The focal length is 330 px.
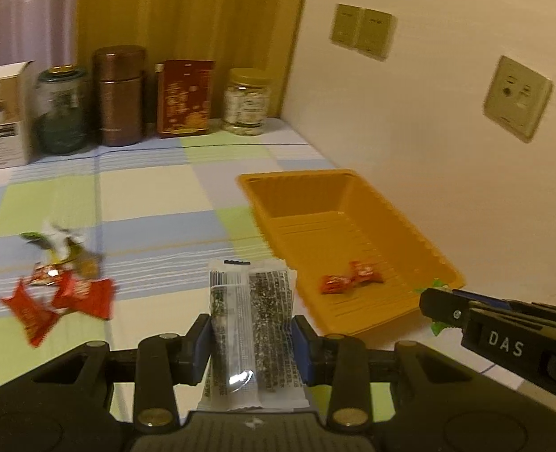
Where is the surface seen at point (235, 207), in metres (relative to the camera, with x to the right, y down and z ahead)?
(-0.065, -0.029, 0.509)

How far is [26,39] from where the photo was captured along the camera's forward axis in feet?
3.122

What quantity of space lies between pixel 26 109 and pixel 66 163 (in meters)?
0.135

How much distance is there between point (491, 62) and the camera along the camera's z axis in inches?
13.64

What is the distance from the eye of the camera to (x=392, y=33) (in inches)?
19.16

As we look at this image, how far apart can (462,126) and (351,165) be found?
26.3cm

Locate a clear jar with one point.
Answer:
(246,101)

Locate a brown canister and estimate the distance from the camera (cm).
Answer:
(120,95), 54.6 cm

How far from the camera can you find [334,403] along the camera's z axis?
6.5 cm

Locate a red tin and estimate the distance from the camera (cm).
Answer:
[184,97], 61.6 cm

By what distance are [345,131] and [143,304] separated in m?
0.506

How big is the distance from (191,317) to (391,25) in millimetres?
551

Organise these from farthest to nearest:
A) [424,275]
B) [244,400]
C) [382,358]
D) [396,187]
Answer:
[396,187] → [424,275] → [244,400] → [382,358]

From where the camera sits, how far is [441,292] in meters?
0.187

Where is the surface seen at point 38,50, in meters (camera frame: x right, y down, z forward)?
(-1.001, -0.774, 1.007)

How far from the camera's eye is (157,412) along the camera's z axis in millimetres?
59

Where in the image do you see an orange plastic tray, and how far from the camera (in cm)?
(396,311), 31.0 cm

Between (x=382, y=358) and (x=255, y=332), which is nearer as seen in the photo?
(x=382, y=358)

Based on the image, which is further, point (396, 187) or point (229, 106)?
point (229, 106)

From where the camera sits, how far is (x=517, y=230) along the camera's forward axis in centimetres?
36.0

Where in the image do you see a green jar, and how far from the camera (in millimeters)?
[61,110], 495 millimeters

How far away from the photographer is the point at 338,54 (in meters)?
0.623
